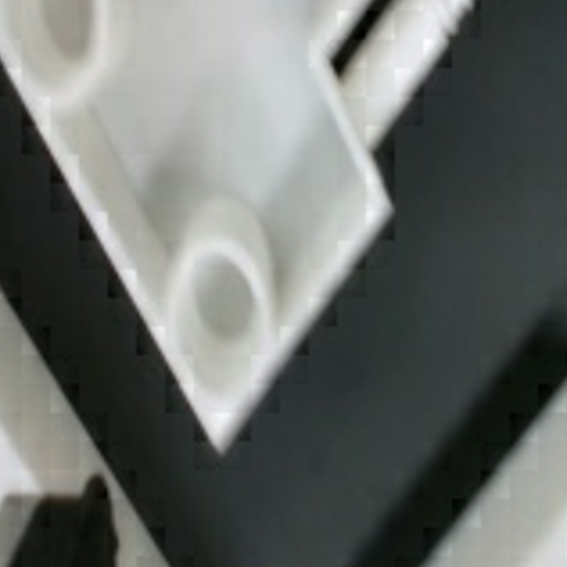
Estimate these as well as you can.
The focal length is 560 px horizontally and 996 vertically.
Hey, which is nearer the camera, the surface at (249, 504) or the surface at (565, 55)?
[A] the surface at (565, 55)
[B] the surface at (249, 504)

A

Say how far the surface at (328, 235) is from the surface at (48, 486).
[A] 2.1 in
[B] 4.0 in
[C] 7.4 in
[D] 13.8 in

B

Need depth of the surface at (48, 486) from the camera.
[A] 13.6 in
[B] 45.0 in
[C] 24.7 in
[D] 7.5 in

D

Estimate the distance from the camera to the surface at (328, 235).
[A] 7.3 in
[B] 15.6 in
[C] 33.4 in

A

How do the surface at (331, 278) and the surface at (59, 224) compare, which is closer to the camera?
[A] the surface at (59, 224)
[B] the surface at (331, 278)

B

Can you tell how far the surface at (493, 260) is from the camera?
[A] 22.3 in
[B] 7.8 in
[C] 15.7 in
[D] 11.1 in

B

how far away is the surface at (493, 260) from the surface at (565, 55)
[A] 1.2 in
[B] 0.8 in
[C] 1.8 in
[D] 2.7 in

C

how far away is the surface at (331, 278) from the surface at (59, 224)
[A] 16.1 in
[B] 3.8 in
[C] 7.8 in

B

